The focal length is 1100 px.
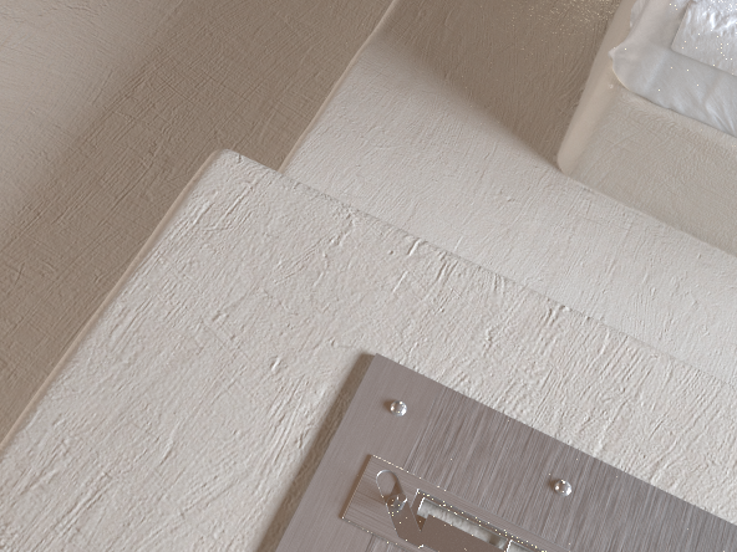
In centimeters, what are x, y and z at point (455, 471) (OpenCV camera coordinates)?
(9, 20, 113)

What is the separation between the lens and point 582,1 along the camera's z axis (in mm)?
2107

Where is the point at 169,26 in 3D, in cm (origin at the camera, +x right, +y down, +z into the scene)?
(-39, -49, 216)

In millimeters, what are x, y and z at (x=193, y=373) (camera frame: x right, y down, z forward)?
(-180, 100, 1142)

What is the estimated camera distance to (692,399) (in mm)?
1235

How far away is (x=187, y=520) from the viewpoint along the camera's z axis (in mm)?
1061

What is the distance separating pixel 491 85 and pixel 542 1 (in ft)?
0.85

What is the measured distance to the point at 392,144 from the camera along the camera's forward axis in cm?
184

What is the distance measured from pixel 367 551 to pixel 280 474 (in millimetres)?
115

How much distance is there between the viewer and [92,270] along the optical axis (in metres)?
1.85

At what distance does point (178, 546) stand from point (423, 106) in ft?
3.43

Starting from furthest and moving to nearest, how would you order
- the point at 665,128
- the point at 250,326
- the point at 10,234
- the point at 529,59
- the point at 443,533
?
the point at 529,59 > the point at 10,234 > the point at 665,128 > the point at 250,326 > the point at 443,533

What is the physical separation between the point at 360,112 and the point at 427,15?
28cm

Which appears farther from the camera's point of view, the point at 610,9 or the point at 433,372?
the point at 610,9

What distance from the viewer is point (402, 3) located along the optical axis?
2.02 m

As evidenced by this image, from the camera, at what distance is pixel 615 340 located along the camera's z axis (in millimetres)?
1260

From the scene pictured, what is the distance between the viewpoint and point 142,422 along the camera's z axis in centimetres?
110

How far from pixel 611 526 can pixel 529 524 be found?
0.09 m

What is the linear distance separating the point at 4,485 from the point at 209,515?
194 millimetres

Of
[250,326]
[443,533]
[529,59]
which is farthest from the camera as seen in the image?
[529,59]

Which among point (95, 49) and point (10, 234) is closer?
point (10, 234)

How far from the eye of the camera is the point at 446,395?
1175mm

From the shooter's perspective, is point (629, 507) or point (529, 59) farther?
point (529, 59)
